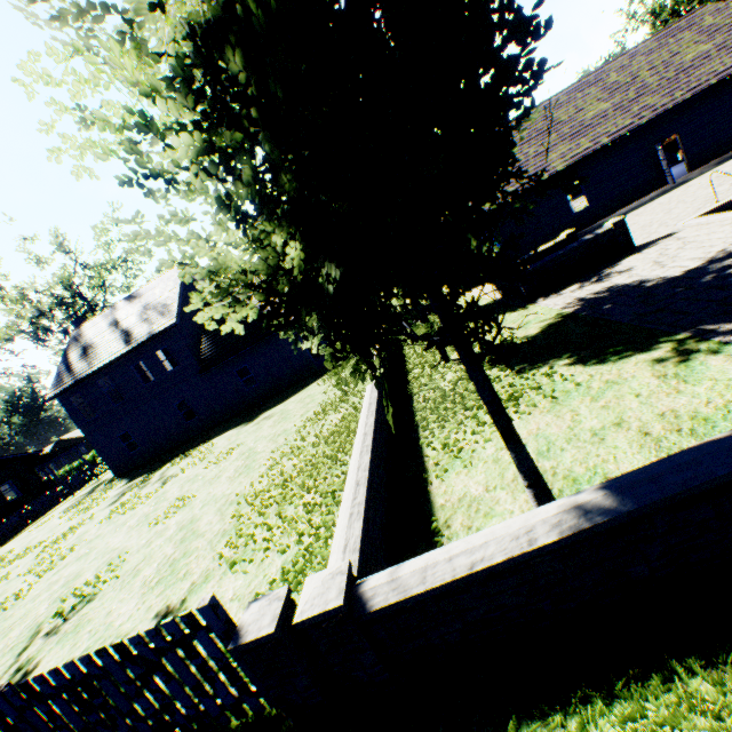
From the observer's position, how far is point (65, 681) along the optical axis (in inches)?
134

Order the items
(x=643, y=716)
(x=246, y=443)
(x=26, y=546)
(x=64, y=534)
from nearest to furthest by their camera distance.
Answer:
(x=643, y=716) < (x=246, y=443) < (x=64, y=534) < (x=26, y=546)

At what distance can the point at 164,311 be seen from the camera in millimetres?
24312

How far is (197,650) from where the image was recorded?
10.6 feet

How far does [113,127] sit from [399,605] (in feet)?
11.8

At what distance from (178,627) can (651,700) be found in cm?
348

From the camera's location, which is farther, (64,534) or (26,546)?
(26,546)

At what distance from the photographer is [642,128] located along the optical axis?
61.6ft

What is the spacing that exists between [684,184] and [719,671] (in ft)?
73.3

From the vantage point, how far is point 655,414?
4.36 meters

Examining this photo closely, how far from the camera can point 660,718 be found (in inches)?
81.2

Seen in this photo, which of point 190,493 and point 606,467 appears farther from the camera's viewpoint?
point 190,493

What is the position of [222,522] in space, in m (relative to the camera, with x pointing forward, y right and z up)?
(8.23, -3.23, -3.51)

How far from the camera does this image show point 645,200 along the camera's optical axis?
61.4ft

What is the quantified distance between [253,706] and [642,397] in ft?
18.2

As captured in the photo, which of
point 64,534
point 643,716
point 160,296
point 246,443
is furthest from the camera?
point 160,296

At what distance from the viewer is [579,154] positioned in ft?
64.1

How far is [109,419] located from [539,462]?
28668 mm

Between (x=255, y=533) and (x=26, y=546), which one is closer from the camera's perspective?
(x=255, y=533)

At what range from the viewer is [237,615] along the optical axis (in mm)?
4918

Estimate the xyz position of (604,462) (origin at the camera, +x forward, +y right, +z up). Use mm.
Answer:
(4086, 2662, -1079)

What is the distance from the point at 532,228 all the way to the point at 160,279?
2560cm

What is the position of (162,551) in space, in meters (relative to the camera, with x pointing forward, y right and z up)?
(8.42, -4.67, -4.28)
